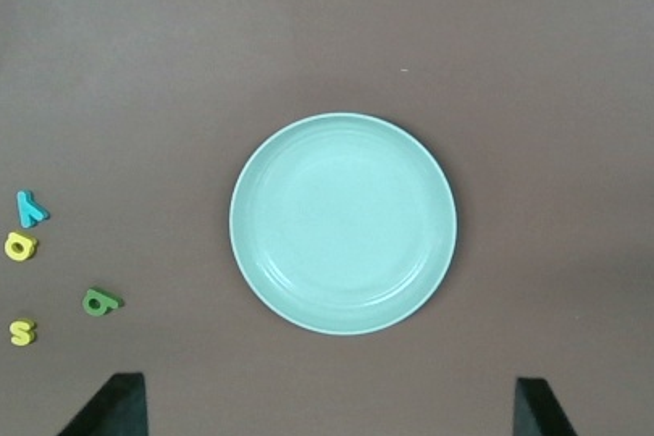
In reality, the green plate at pixel (341, 222) is 201 millimetres wide.
The green plate at pixel (341, 222) sits 567 millimetres from the camera.
